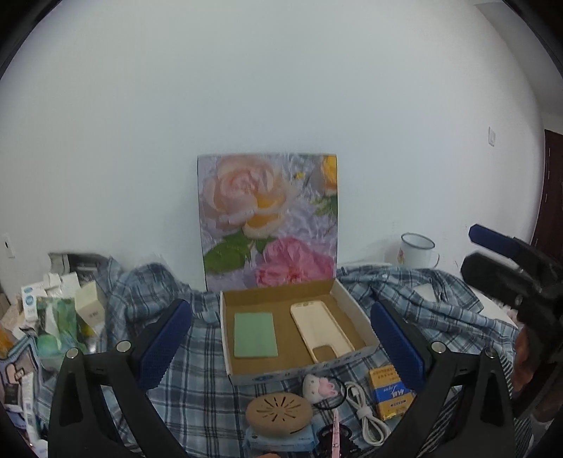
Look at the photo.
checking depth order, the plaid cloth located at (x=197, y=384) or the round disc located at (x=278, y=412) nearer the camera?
The round disc.

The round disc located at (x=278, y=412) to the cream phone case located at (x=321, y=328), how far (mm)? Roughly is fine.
187mm.

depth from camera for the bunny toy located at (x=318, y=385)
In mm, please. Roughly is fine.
235mm.

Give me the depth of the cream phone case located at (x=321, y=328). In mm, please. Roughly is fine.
359mm.

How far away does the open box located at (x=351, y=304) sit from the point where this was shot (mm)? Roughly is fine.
381mm.

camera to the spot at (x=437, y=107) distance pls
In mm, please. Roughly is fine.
466mm.

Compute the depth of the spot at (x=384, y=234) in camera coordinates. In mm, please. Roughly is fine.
587mm.

